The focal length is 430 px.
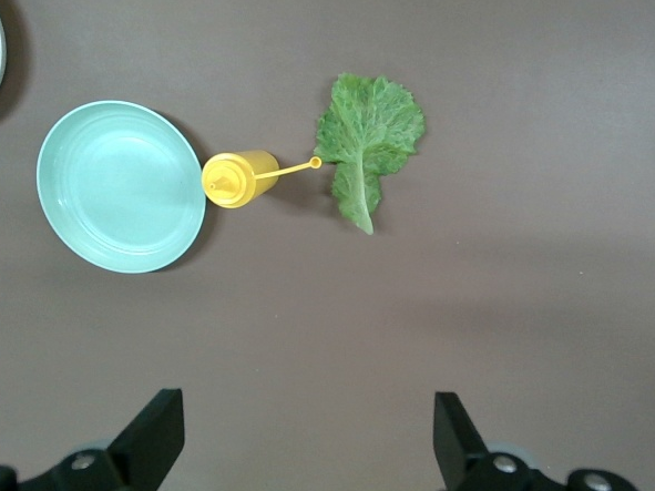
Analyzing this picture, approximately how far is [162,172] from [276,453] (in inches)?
16.09

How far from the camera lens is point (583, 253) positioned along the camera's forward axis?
0.50 meters

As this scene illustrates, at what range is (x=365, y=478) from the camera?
1.973 feet

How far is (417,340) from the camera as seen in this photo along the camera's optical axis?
54.5 cm

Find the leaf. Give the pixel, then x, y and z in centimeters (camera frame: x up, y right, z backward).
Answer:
(368, 142), at (11.3, 4.5, -47.0)

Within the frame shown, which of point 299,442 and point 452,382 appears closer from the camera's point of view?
point 452,382

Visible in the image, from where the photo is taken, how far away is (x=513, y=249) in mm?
508

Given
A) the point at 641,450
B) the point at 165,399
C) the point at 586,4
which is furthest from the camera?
the point at 641,450

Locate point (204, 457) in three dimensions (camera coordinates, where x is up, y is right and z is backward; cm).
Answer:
(-30.1, -17.5, -61.1)

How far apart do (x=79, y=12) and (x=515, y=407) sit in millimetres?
711

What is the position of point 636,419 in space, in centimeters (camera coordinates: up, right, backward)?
(-23.1, 41.0, -55.1)

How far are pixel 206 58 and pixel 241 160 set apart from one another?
7.28 inches

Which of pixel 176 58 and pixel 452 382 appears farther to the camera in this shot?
pixel 452 382

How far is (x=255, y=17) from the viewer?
1.534ft

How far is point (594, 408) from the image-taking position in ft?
1.81

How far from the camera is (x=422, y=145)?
0.49 metres

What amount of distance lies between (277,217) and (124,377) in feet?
1.02

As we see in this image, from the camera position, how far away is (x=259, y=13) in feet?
1.53
